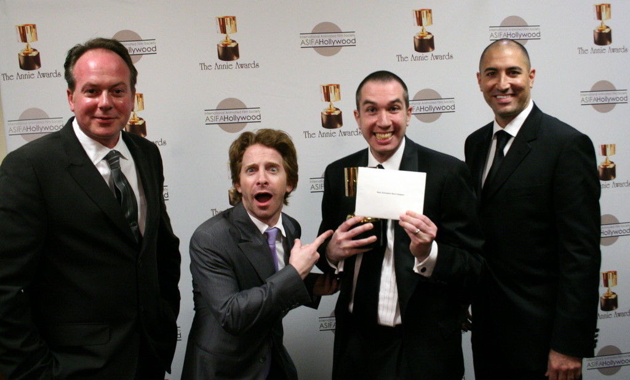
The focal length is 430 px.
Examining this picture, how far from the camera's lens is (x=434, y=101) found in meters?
2.85

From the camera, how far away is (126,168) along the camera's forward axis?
181 cm

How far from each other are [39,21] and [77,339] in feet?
6.85

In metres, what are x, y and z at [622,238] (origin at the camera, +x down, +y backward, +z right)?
(0.33, -3.01, 2.13)

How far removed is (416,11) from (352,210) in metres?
1.62

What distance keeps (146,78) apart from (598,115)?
9.82 ft

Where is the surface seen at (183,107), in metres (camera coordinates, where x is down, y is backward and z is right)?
(-0.52, -2.74, -0.83)

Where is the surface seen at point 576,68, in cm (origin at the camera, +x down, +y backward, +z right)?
(-81, -290, 174)

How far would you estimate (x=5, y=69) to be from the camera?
268 centimetres

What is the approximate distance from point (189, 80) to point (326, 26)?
3.06 ft

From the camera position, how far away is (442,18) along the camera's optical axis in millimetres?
2820

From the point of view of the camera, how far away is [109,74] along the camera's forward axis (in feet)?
5.47

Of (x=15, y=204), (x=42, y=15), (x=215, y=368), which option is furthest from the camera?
(x=42, y=15)

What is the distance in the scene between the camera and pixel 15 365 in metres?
1.46

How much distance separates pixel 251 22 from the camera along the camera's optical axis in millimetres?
2748

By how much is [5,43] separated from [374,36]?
7.52ft

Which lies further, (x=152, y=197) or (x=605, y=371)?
(x=605, y=371)

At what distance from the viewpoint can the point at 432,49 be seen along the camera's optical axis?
2.82m

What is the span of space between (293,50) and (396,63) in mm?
672

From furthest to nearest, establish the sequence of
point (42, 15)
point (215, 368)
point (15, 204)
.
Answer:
point (42, 15)
point (215, 368)
point (15, 204)

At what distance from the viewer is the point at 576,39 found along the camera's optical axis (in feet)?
9.50

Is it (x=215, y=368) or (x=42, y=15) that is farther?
(x=42, y=15)

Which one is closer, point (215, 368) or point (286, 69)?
point (215, 368)
